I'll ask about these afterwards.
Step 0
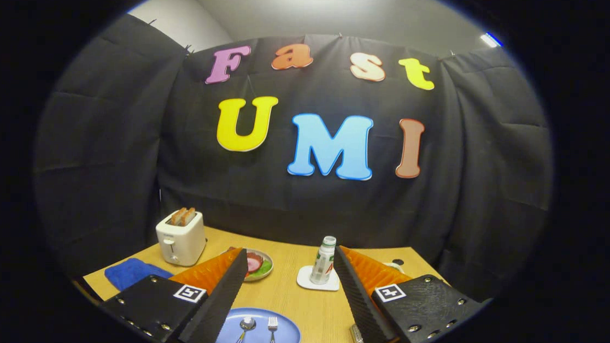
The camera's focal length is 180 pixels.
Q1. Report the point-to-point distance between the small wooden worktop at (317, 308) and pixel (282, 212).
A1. 0.489 m

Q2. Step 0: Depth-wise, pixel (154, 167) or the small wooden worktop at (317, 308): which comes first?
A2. The small wooden worktop at (317, 308)

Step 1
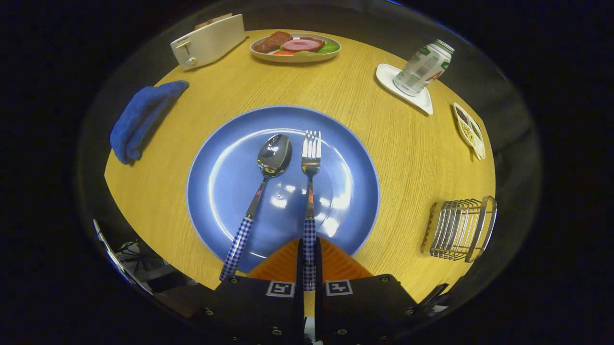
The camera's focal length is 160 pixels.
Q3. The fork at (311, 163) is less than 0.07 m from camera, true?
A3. No

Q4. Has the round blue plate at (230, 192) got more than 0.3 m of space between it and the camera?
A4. No

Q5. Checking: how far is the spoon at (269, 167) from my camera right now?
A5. 0.162 m

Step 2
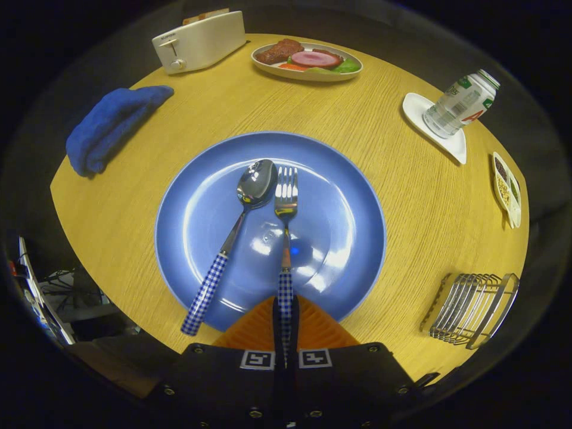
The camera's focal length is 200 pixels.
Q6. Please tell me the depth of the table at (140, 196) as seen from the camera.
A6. 0.190 m

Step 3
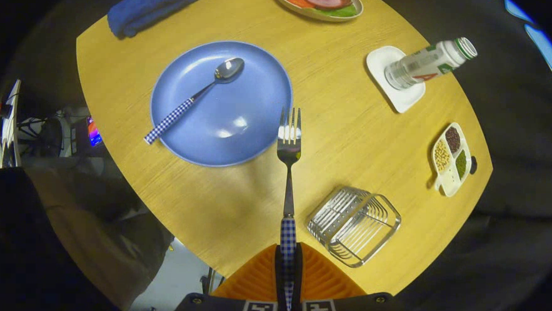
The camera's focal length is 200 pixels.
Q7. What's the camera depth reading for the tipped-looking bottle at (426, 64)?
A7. 0.224 m

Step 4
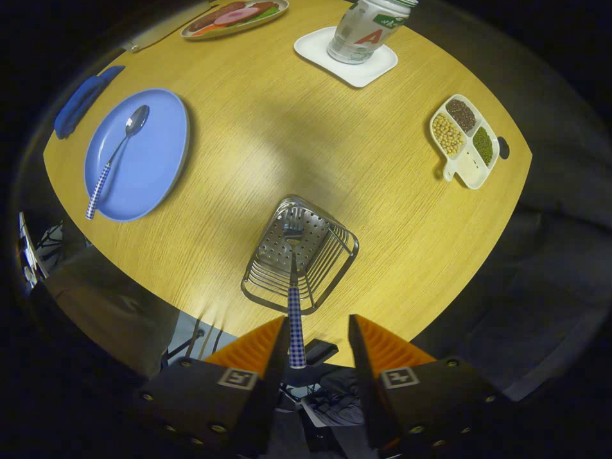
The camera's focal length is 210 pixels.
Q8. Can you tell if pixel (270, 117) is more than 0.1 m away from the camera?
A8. Yes

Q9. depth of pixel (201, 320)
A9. 0.295 m

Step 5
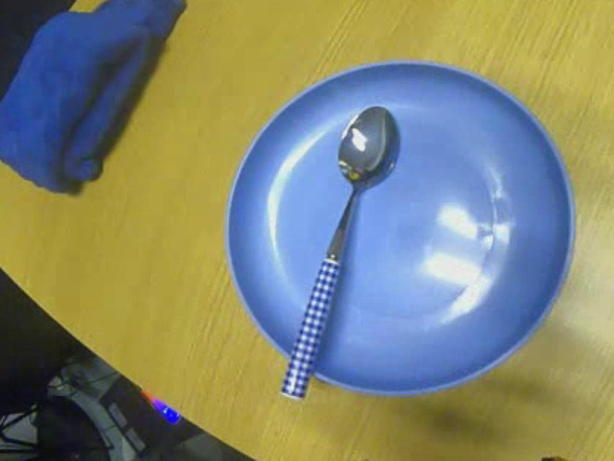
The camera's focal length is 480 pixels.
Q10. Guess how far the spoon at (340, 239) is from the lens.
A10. 0.280 m

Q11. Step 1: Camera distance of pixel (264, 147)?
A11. 0.164 m

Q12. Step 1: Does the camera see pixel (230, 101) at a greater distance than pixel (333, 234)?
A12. Yes

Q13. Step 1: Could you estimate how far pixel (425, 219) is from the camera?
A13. 0.186 m

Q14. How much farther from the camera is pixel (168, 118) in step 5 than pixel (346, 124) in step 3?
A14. 0.066 m

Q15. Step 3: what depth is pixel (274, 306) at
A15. 0.061 m

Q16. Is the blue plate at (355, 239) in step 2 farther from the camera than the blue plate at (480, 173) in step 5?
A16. No

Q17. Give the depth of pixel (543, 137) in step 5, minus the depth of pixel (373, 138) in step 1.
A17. 0.034 m

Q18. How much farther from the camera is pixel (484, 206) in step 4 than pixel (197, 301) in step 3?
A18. 0.226 m

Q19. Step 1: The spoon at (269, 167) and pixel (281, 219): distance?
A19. 0.064 m

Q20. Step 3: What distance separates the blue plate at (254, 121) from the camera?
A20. 0.292 m

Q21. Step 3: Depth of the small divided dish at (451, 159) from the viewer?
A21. 0.333 m

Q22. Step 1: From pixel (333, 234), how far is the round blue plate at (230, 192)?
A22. 0.126 m

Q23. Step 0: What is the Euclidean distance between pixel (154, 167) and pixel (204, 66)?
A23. 0.806 m

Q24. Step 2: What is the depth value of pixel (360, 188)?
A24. 0.170 m

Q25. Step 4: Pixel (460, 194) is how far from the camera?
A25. 0.276 m

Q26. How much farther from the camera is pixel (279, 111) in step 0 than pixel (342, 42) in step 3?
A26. 0.431 m

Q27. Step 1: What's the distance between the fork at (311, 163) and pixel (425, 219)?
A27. 0.197 m

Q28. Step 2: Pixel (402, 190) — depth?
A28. 0.196 m

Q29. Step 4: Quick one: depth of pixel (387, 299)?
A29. 0.322 m

